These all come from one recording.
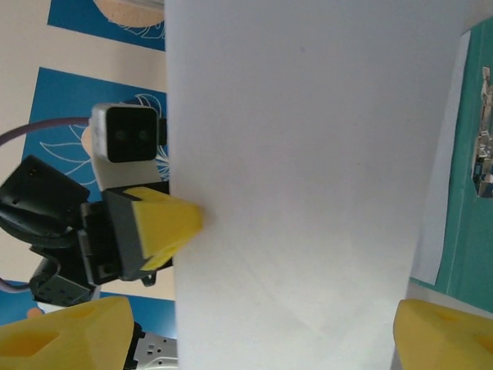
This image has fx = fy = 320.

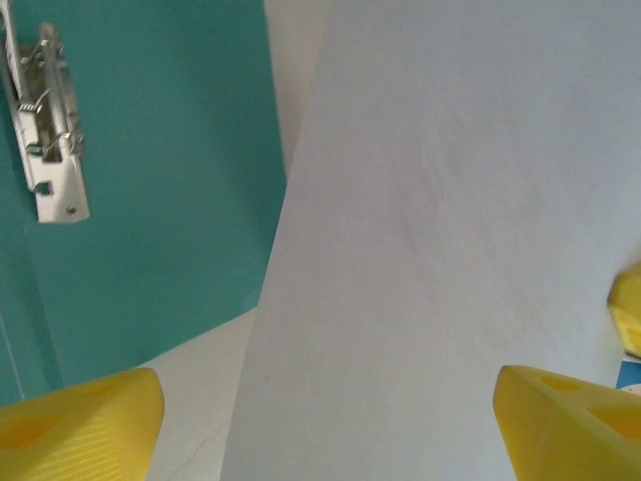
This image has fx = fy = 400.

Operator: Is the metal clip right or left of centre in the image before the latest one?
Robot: right
